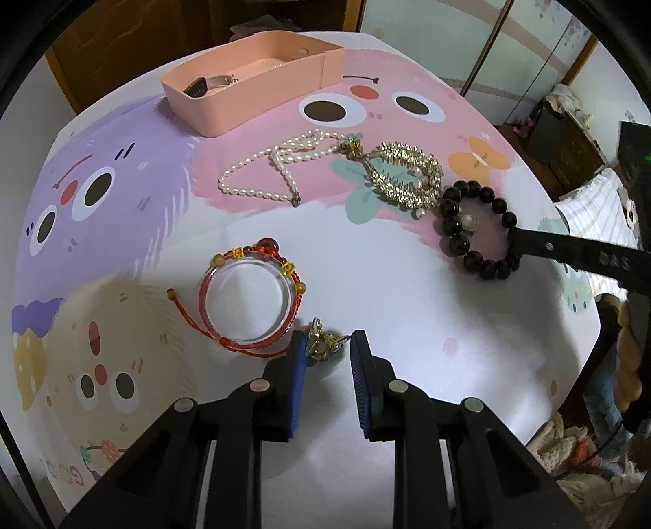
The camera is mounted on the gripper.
- Could you check which is nearer to the camera, the surface at (x=352, y=148) or the surface at (x=353, y=396)? Tell me briefly.
- The surface at (x=353, y=396) is nearer the lens.
- Looking at this photo, what's the depth of the surface at (x=425, y=251)? Roughly is fine. Tell me briefly.
- The camera is 6 inches from the surface at (x=425, y=251).
- the surface at (x=179, y=156) or the surface at (x=124, y=335) nearer to camera
Tell me briefly.
- Pretty sure it's the surface at (x=124, y=335).
